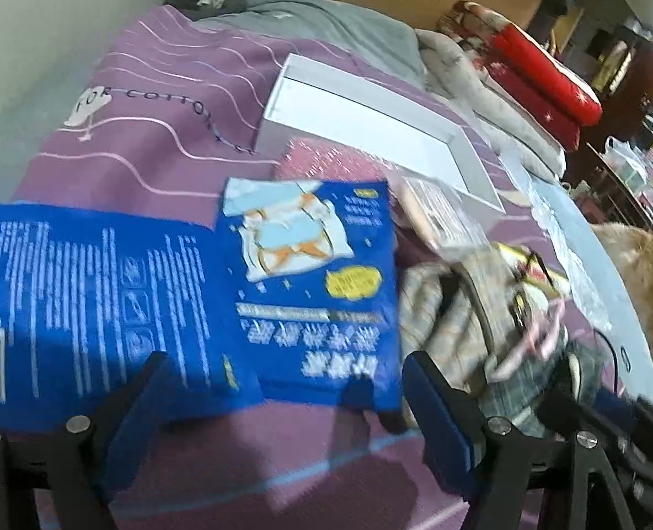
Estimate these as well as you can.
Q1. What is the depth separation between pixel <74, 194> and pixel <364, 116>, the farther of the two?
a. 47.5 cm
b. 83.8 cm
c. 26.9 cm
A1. c

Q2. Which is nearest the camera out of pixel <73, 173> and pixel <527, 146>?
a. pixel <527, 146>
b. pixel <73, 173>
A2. b

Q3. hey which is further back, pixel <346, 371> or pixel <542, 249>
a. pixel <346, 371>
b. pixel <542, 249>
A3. b

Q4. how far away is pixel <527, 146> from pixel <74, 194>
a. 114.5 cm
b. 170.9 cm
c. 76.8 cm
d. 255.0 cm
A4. a

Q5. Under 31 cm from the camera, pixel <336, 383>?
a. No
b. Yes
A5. b

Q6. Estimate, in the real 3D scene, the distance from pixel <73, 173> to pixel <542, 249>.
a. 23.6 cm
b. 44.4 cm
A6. b

